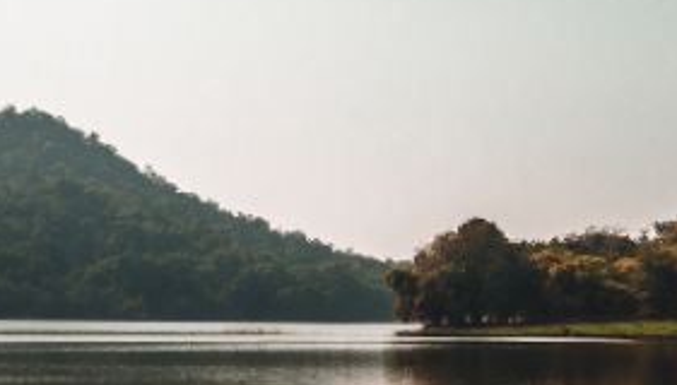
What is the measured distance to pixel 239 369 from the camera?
239ft

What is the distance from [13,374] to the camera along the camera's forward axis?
64.6 meters

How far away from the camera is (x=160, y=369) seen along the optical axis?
71039 millimetres

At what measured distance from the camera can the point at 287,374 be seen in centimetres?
6739
